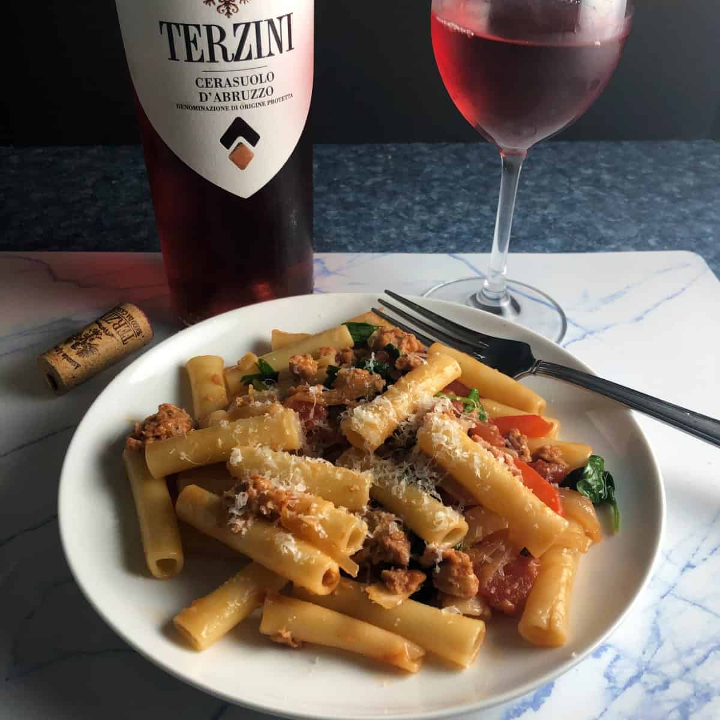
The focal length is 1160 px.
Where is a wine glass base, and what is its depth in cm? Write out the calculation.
Location: (512, 306)
Edge pixels: (429, 288), (566, 321)
Size in the image = √((566 - 429)² + (321 - 288)²) = 141 px
Actual size ≈ 6.2 cm
Depth = focal length · actual size / size in the image = 1160 · 6.2 / 141 = 51.0 cm
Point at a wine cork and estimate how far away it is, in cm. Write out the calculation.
Location: (95, 347)
Edge pixels: (46, 378), (145, 317)
Size in the image = √((145 - 46)² + (378 - 317)²) = 116 px
Actual size ≈ 4.6 cm
Depth = focal length · actual size / size in the image = 1160 · 4.6 / 116 = 46.0 cm
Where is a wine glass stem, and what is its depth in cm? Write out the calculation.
Location: (503, 231)
Edge pixels: (492, 305), (515, 150)
Size in the image = √((515 - 492)² + (305 - 150)²) = 157 px
Actual size ≈ 6.5 cm
Depth = focal length · actual size / size in the image = 1160 · 6.5 / 157 = 48.0 cm
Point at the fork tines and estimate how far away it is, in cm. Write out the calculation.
Location: (435, 329)
Edge pixels: (378, 302), (486, 346)
Size in the image = √((486 - 378)² + (346 - 302)²) = 117 px
Actual size ≈ 4.5 cm
Depth = focal length · actual size / size in the image = 1160 · 4.5 / 117 = 44.6 cm
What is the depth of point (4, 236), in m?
0.589
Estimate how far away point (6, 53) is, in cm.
62.4
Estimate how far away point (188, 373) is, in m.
0.420
